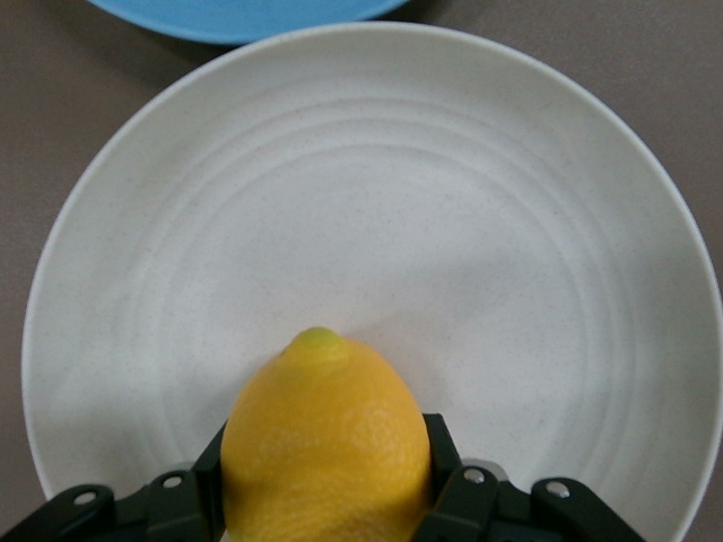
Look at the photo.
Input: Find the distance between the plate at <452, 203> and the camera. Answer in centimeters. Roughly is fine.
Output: 16 centimetres
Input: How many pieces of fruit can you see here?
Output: Just one
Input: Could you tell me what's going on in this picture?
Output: A black gripper holds a yellow lemon over a speckled white plate, with the edge of a blue dish visible at the top.
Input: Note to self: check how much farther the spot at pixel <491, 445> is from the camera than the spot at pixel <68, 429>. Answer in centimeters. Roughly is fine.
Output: 3 centimetres
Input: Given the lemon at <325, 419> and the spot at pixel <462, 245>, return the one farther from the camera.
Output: The spot at pixel <462, 245>
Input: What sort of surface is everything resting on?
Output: A plain grey-brown surface
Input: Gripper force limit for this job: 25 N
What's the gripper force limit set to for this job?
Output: 25 N
